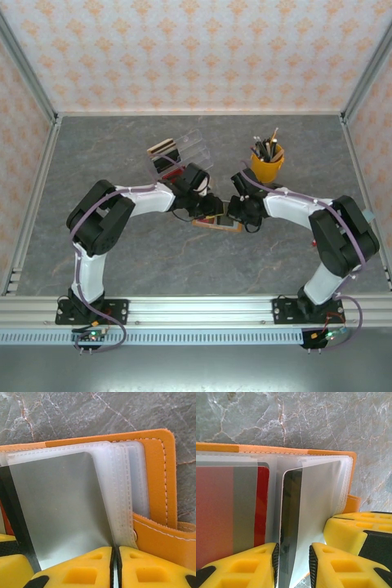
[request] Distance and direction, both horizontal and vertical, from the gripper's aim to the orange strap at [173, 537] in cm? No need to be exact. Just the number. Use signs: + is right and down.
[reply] (2, -2)
